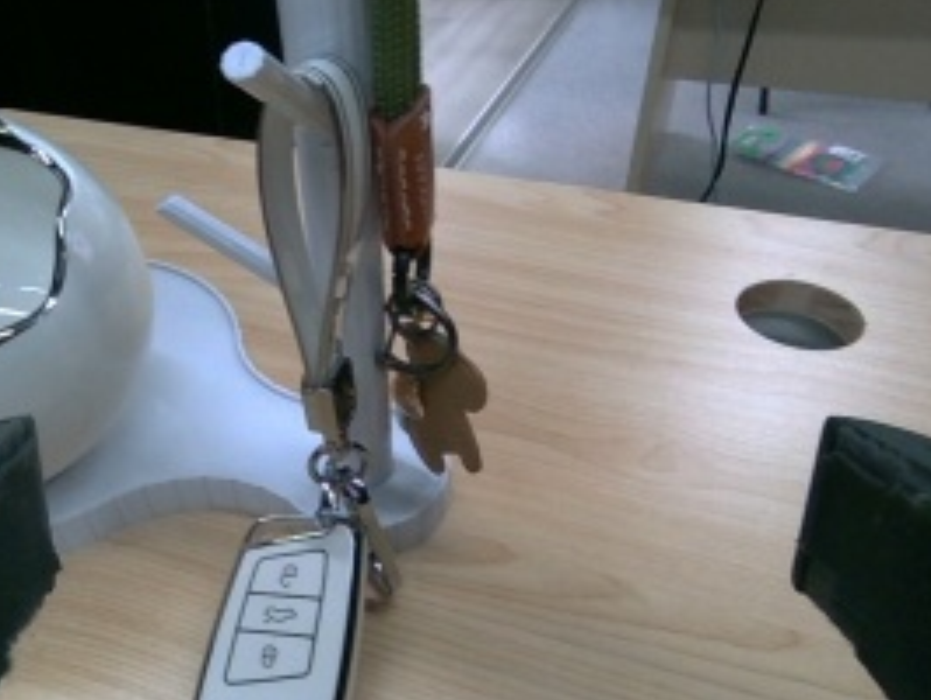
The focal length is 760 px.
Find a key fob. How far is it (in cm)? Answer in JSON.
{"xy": [281, 656], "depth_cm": 19.7}
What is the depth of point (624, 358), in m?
0.31
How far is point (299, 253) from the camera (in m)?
0.17
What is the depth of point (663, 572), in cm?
23.4
